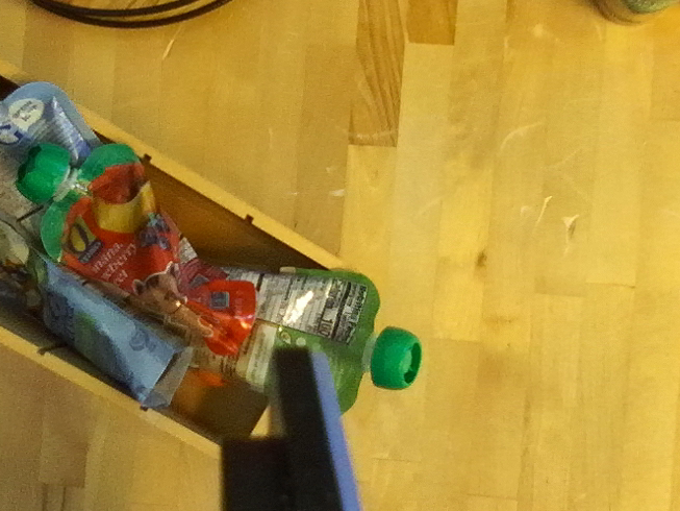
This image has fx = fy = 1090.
straight-line distance the point at [82, 496] to the point at [32, 119] (cm)	23.6
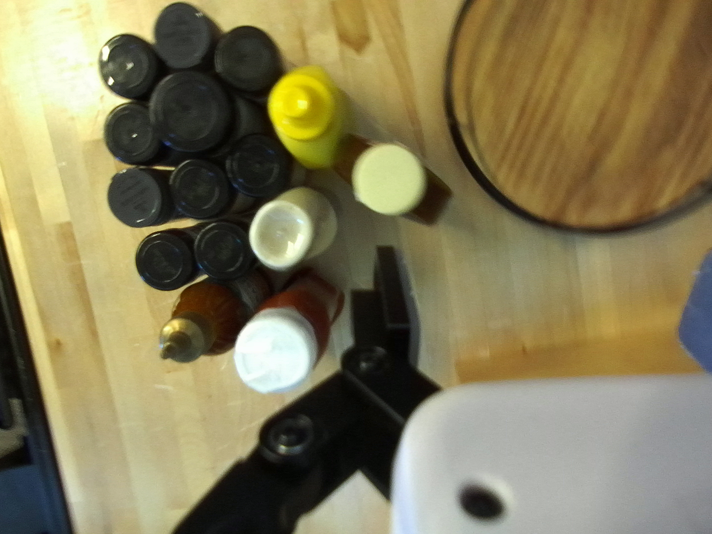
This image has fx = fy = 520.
straight-line distance the point at [415, 137] to the point at [161, 472] (cm)	40.7
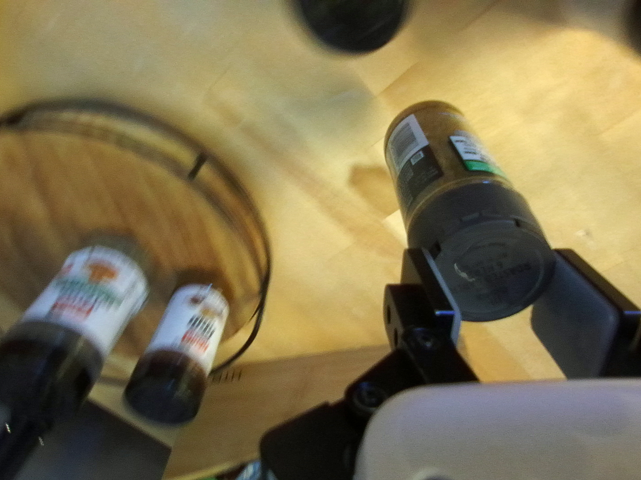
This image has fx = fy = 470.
straight-line distance the point at [391, 140] to the point at [456, 47] (cm)	8.6
